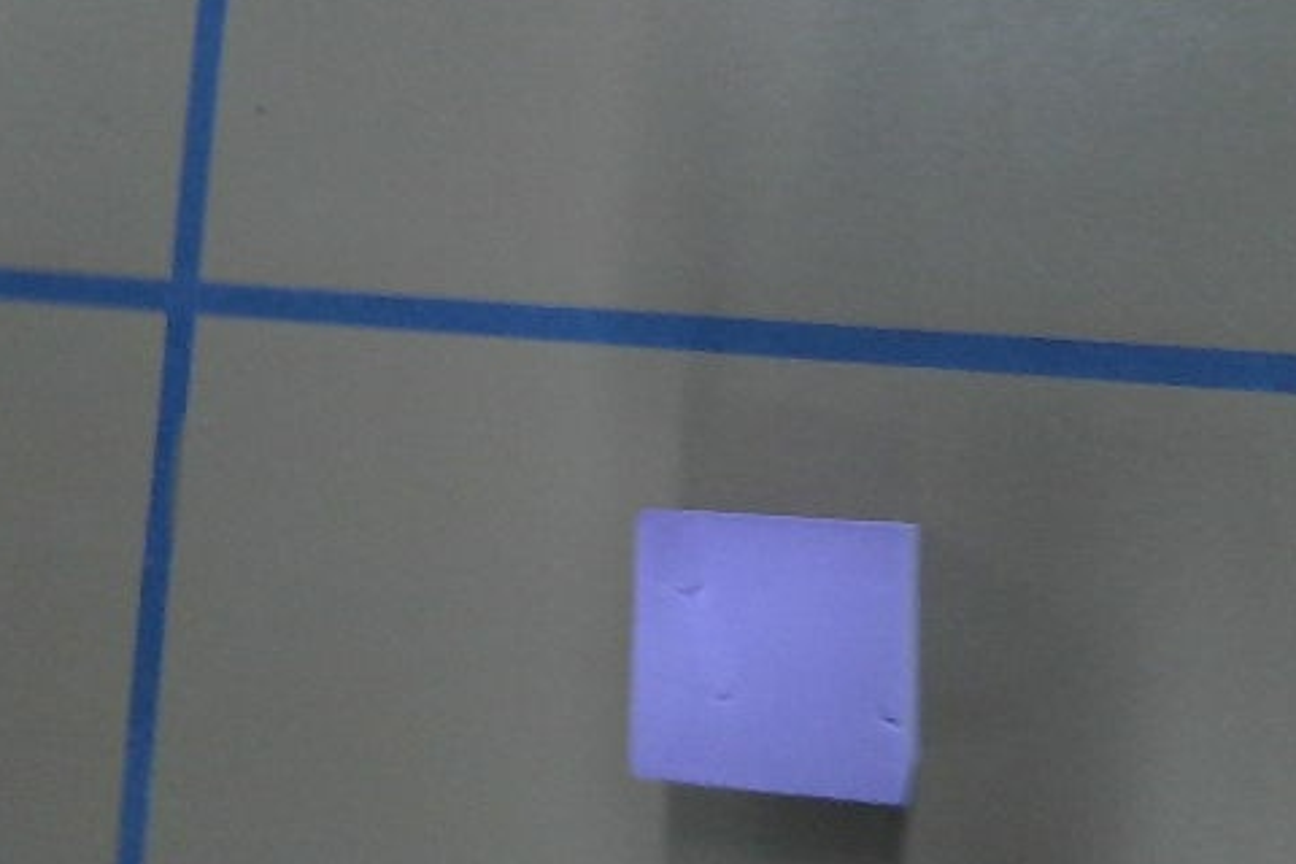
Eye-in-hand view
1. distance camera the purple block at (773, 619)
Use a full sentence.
In camera coordinates, the purple block at (773, 619) has a depth of 24.1 centimeters.
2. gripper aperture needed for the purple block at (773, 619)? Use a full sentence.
A gripper closing on the purple block at (773, 619) needs an opening of about 5.6 centimeters.
